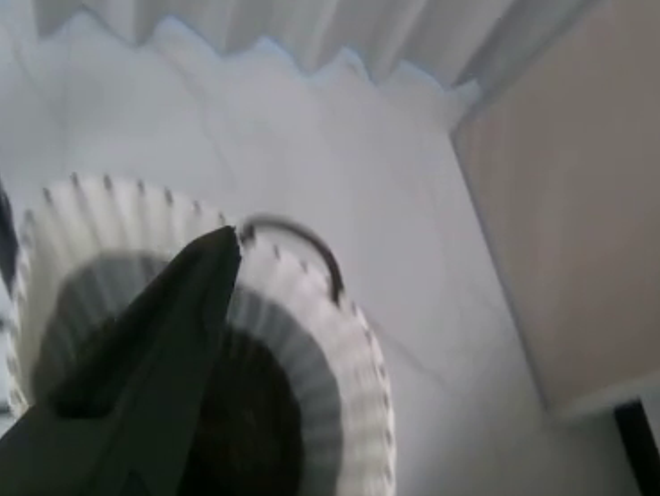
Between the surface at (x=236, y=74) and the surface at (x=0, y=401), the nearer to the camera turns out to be the surface at (x=0, y=401).
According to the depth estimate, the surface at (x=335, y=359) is 0.8 metres from the camera.
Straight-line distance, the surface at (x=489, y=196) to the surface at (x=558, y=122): 0.3 metres.
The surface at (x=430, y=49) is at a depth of 1.5 metres.
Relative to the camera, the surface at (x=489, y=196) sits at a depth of 1.5 metres.
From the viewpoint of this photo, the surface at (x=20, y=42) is 1.3 metres away.
